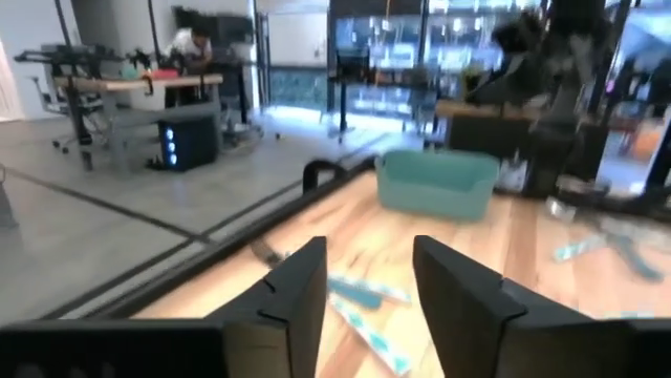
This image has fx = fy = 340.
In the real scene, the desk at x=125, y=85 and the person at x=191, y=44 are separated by 0.9 m, point to point.
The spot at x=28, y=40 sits 3.6 m from the camera.
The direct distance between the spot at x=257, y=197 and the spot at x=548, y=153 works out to 2.3 m.
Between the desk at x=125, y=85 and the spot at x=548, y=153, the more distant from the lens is the desk at x=125, y=85.
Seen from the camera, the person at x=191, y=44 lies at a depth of 3.4 m.
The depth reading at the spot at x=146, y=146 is 3.3 m.
